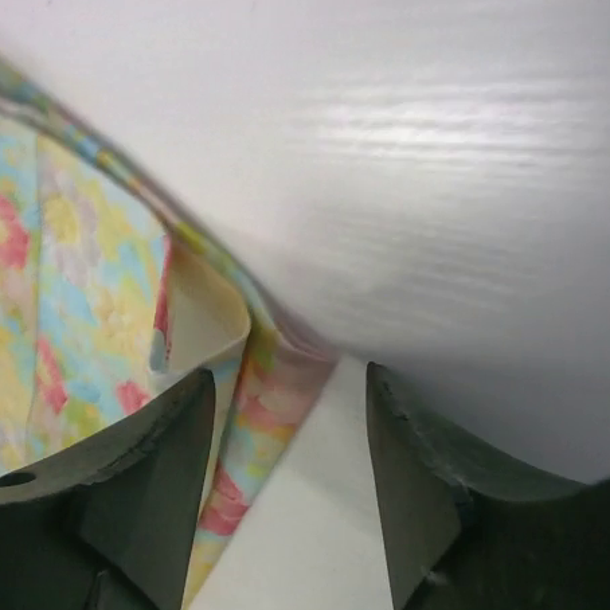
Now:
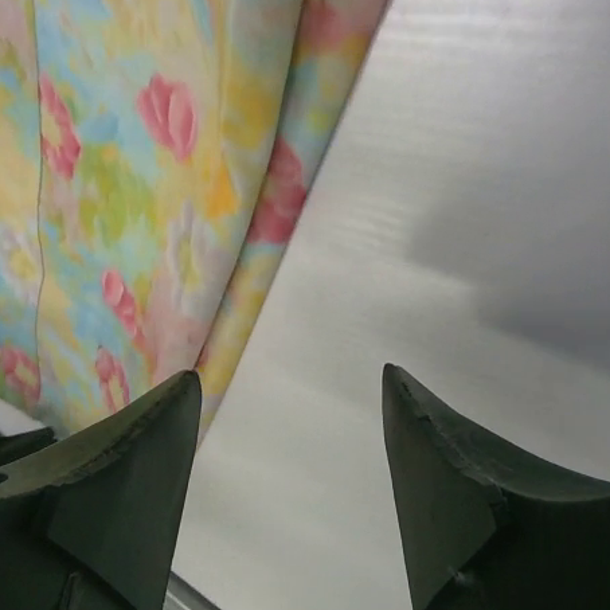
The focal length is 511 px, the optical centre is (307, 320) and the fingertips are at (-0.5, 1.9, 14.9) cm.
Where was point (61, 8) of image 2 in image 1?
[59, 302]
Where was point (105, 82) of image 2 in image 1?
[90, 364]
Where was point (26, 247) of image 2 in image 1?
[14, 445]
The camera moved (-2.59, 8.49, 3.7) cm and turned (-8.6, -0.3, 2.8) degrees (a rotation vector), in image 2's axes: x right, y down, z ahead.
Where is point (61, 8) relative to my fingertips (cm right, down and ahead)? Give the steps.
Same point in image 1: (59, 302)
Lens distortion: small
With the camera's turn undone = (59, 302) rotated by (8.6, 0.3, -2.8) degrees = (56, 237)
Parallax in y = 237 - 8 = 229 px
Pixels from centre = 237 - 320 = -83 px
Depth = (focal length * move down - pixels from centre * move ahead) / parallax = (511 * 8.49 - (-83) * 3.7) / 229 = (4338.39 - (-307.1)) / 229 = 4645.49 / 229 = 20.3 cm
Right of the camera ~ -10.1 cm
Down from the camera ~ -12.9 cm
From the fingertips = (right, down, depth) - fingertips = (-10.1, -12.9, 20.3) - (-0.5, 1.9, 14.9) = (-9.6, -14.8, 5.4) cm
Between the fingers? no
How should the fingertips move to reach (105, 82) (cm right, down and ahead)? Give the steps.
Same point in image 1: (90, 364)
Lens distortion: small
With the camera's turn undone = (90, 364) rotated by (8.6, 0.3, -2.8) degrees = (94, 298)
Parallax in y = 298 - 82 = 216 px
Pixels from centre = 298 - 320 = -22 px
Depth = (focal length * move down - pixels from centre * move ahead) / parallax = (511 * 8.49 - (-22) * 3.7) / 216 = (4338.39 - (-81.4)) / 216 = 4419.79 / 216 = 20.5 cm
Right of the camera ~ -8.3 cm
Down from the camera ~ -9.8 cm
From the fingertips = (right, down, depth) - fingertips = (-8.3, -9.8, 20.5) - (-0.5, 1.9, 14.9) = (-7.8, -11.7, 5.6) cm
Between the fingers? no
